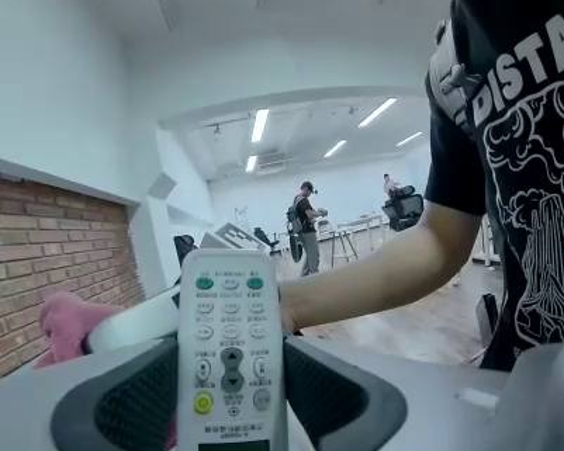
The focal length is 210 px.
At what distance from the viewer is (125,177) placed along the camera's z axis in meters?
1.141

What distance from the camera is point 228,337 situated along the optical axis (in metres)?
0.082

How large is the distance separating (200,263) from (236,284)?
2.0 cm

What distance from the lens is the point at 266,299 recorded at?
94mm

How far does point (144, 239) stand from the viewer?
1310 millimetres

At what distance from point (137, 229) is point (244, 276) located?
157.8 centimetres

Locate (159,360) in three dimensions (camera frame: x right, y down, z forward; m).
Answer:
(-0.042, 0.050, 0.060)

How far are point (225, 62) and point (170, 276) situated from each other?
1.917m

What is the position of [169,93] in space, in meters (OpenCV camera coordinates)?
(-0.886, -1.146, 1.460)

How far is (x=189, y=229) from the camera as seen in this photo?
312.2 cm

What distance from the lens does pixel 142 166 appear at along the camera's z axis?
4.346 feet

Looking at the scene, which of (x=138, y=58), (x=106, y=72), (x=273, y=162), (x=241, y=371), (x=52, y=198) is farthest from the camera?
(x=273, y=162)

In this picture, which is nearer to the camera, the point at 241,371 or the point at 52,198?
the point at 241,371

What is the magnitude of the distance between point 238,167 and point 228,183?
0.401 m

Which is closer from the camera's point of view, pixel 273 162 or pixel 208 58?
pixel 208 58

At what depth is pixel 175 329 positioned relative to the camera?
0.098m

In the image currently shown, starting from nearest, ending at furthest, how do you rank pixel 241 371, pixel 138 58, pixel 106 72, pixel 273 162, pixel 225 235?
1. pixel 241 371
2. pixel 225 235
3. pixel 106 72
4. pixel 138 58
5. pixel 273 162

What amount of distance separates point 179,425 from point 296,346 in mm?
61

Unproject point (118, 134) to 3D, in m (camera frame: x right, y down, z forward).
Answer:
(-1.084, -0.663, 1.120)

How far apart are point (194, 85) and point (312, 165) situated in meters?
3.376

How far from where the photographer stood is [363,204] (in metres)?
4.736

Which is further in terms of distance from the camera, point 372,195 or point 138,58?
point 372,195

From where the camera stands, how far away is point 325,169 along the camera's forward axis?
4.649m
